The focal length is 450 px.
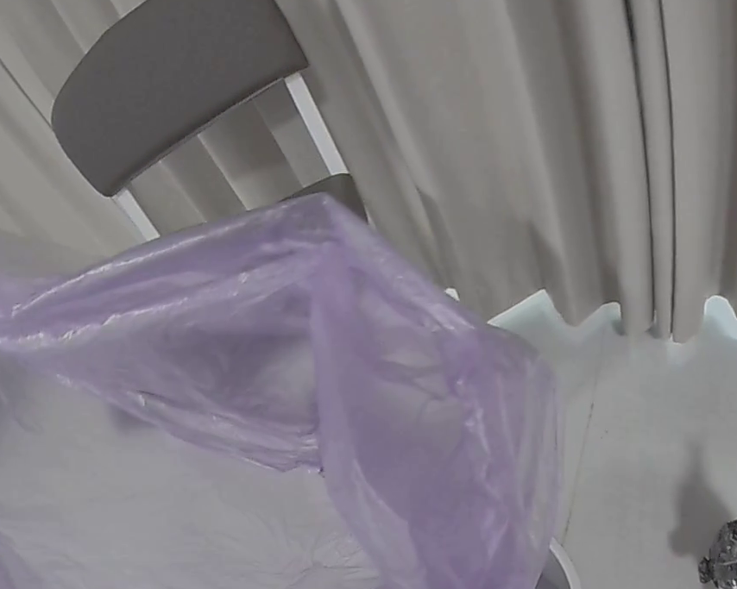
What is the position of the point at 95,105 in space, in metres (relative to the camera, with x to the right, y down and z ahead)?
(-0.426, -0.302, 0.652)

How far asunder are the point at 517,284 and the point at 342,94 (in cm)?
49.9

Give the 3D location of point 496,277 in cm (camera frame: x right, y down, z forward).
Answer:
(25.3, -3.9, 88.0)

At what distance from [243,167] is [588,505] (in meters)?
0.921

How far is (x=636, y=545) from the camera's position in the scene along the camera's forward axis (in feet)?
1.602

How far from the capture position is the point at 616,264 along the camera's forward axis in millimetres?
738

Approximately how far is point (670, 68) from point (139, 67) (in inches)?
28.04

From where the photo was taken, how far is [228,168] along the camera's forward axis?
959 mm

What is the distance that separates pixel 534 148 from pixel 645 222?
199mm

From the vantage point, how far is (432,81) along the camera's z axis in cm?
66.9

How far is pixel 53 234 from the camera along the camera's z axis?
1.664 m

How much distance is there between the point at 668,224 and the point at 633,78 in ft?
0.709

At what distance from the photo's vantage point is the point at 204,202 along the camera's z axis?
1119mm

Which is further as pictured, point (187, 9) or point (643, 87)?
point (187, 9)

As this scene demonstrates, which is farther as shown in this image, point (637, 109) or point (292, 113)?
point (292, 113)

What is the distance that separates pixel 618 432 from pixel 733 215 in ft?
1.333

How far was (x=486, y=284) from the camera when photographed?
0.884 m

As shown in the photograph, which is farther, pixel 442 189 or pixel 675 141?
pixel 442 189

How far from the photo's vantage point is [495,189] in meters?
0.785

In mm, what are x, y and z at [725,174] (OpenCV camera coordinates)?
(507, -203, 533)

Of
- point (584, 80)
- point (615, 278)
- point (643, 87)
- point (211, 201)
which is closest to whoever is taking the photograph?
point (643, 87)

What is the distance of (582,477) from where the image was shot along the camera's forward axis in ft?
1.989

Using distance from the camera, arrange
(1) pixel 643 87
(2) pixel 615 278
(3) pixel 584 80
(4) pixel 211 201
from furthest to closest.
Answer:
(4) pixel 211 201, (2) pixel 615 278, (3) pixel 584 80, (1) pixel 643 87
